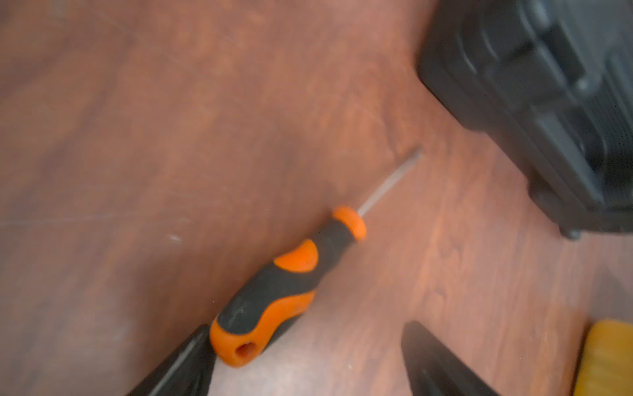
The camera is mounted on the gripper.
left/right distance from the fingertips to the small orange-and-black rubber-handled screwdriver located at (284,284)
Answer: Maybe 1.1 centimetres left.
